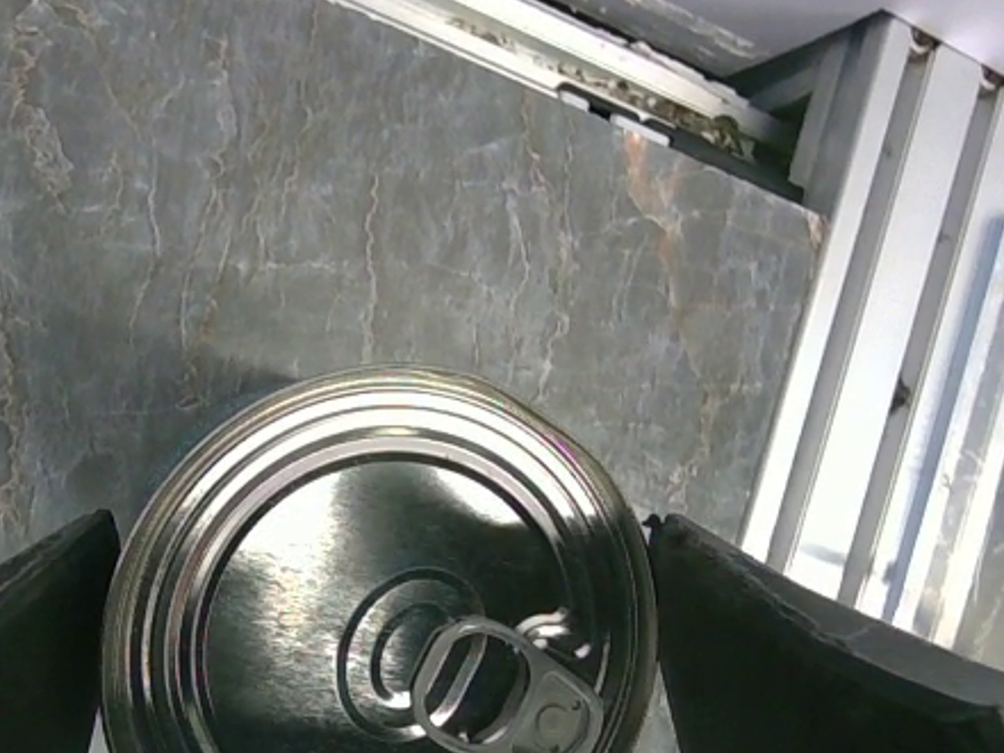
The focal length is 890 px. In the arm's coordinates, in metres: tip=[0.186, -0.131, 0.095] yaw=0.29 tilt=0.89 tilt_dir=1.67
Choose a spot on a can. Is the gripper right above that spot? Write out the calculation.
Can: pixel (372, 649)
Going straight down, the gripper lands at: (382, 546)
Error right in the image ≈ -0.007 m
Error up in the image ≈ -0.012 m
Image right, in the arm's axes = (cos(yaw), sin(yaw)) = (cos(0.29), sin(0.29)) = (0.958, 0.286)
Image up, in the arm's axes = (-sin(yaw), cos(yaw)) = (-0.286, 0.958)
Move = error right × image right + error up × image up = -0.007 × (0.958, 0.286) + (-0.012) × (-0.286, 0.958) = (-0.003, -0.013) m
Goal = tip + move = (0.186, -0.131) + (-0.003, -0.013) = (0.183, -0.144) m
Length of the move = √((-0.003)² + (-0.013)²) = 0.013 m
Lined up (within 0.02 m)? 0.013 < 0.02, so yes
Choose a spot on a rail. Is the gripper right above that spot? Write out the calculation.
Rail: pixel (873, 308)
Going straight down, the gripper lands at: (382, 546)
Error right in the image ≈ 0.181 m
Error up in the image ≈ 0.058 m
Image right, in the arm's axes = (cos(yaw), sin(yaw)) = (cos(0.29), sin(0.29)) = (0.958, 0.286)
Image up, in the arm's axes = (-sin(yaw), cos(yaw)) = (-0.286, 0.958)
Move = error right × image right + error up × image up = 0.181 × (0.958, 0.286) + 0.058 × (-0.286, 0.958) = (0.157, 0.107) m
Goal = tip + move = (0.186, -0.131) + (0.157, 0.107) = (0.343, -0.024) m
Length of the move = √(0.157² + 0.107²) = 0.190 m
Lined up (within 0.02 m)? 0.190 ≥ 0.02, so no
